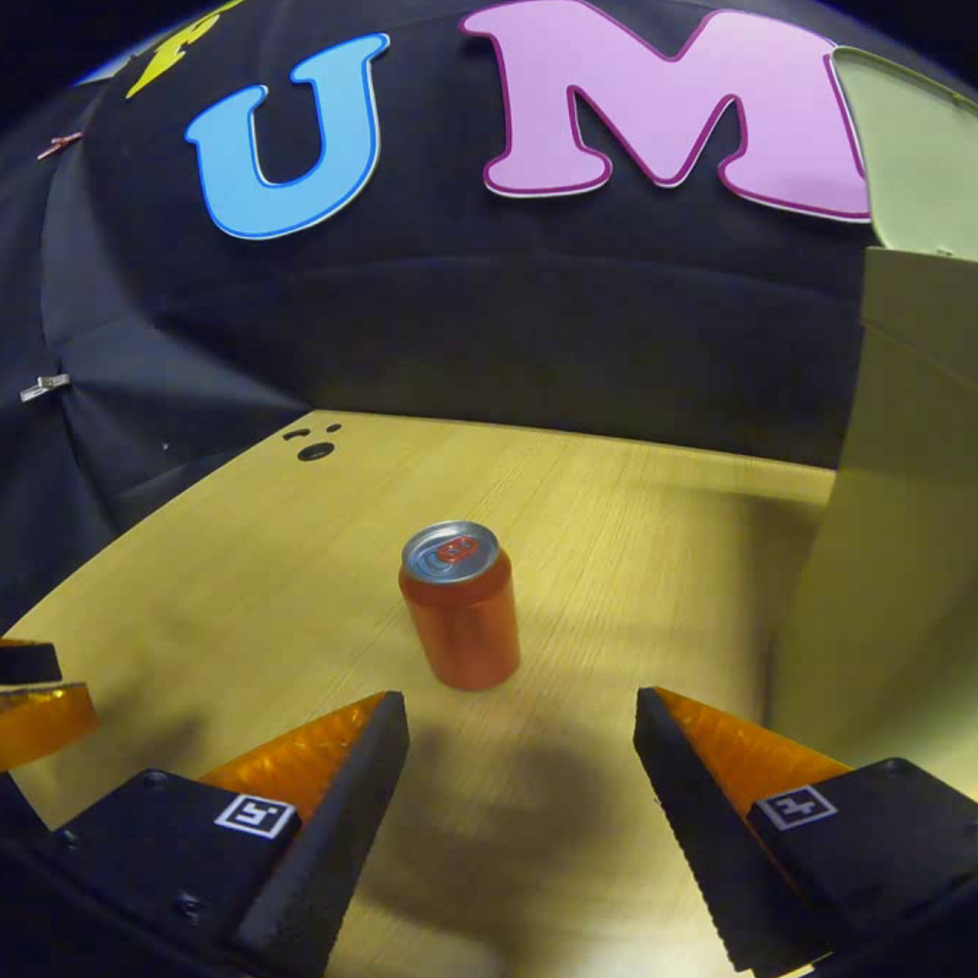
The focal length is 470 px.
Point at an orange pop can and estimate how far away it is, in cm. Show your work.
Position in the image: (458, 568)
Endpoints: (409, 611), (513, 600)
Size in pixels = √((513 - 409)² + (611 - 600)²) = 105 px
Physical size ≈ 5.8 cm
Depth = focal length × physical size / size in pixels = 470 × 5.8 / 105 = 26.0 cm
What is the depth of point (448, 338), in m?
0.519
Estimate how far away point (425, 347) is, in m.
0.540
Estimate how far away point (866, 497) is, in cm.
16.4
